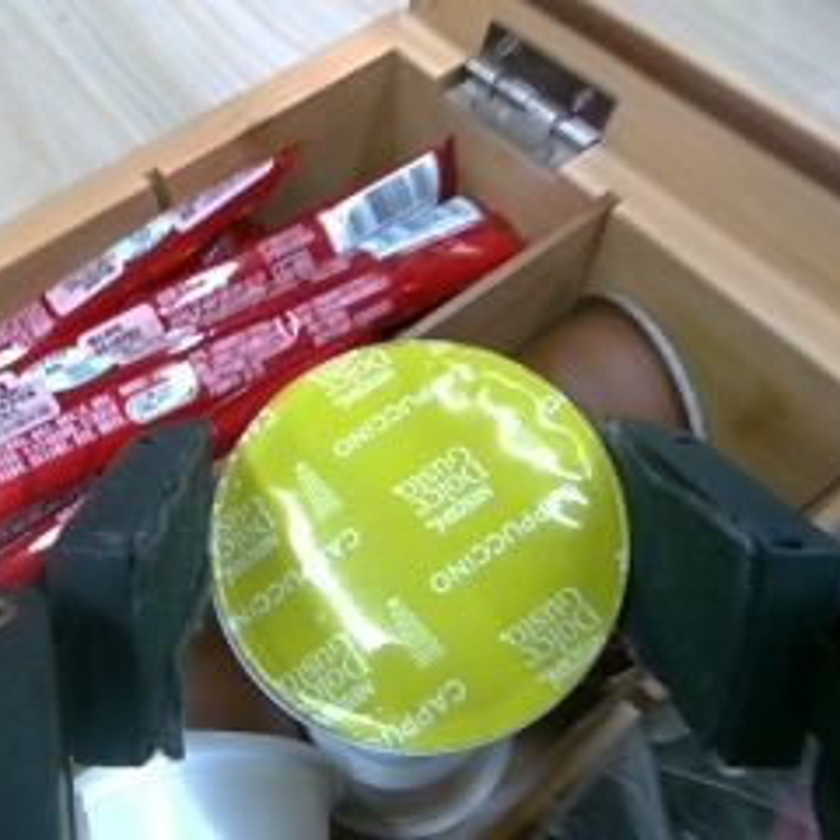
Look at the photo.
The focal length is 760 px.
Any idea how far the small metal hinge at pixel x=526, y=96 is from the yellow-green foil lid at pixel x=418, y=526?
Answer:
~12.8 centimeters
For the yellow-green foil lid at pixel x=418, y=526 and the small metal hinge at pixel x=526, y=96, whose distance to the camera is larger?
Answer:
the small metal hinge
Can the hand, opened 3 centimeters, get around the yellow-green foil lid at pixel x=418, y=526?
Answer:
no
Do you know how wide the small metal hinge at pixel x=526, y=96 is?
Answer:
~1.9 centimeters
